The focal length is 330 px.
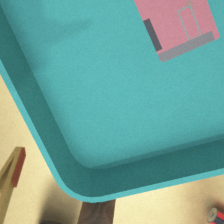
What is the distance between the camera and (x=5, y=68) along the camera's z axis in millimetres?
267

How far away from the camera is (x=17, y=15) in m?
0.29

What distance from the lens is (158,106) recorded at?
31.8 centimetres

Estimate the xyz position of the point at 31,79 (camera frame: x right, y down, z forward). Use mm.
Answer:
(-76, -31, 309)

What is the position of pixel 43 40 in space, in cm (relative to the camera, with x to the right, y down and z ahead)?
(-6.3, -6.6, 30.1)

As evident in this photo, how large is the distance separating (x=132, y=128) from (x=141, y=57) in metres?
0.07

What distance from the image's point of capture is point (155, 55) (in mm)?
297

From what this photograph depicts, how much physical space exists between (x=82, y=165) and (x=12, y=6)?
0.18m

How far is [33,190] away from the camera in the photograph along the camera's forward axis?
14.94 inches

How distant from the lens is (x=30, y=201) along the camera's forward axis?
1.272 ft

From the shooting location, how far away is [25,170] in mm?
369

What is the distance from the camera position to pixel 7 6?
0.953 feet

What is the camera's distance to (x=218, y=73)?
0.30 metres

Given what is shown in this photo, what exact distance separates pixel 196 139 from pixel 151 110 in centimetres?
5.4

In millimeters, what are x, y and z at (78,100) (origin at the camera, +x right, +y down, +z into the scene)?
(-33, -11, 323)
